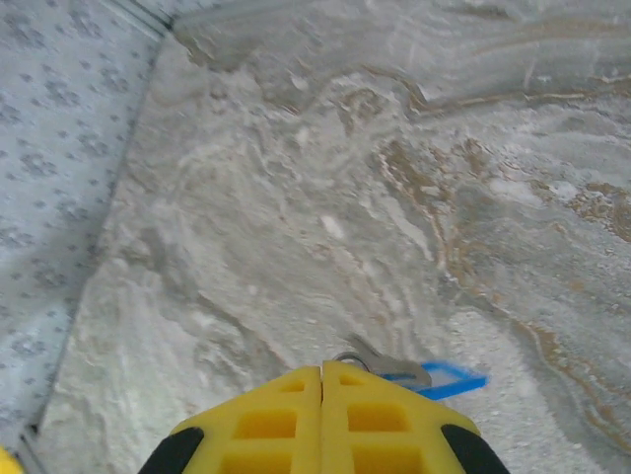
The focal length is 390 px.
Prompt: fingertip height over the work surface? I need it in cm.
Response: 21.8 cm

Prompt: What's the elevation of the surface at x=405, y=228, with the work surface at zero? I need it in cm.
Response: 0.0 cm

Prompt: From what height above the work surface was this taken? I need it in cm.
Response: 30.0 cm

